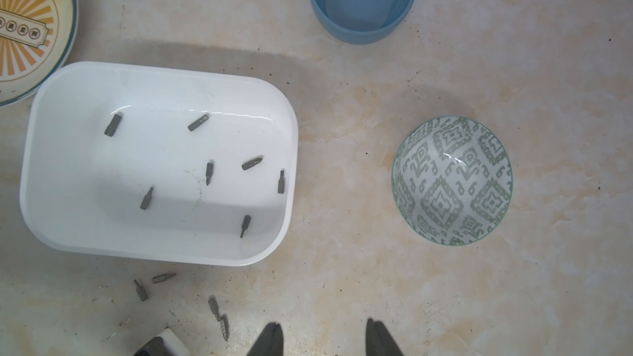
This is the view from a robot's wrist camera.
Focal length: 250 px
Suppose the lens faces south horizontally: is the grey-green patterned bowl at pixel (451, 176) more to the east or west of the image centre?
west
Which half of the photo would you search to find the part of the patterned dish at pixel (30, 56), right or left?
left
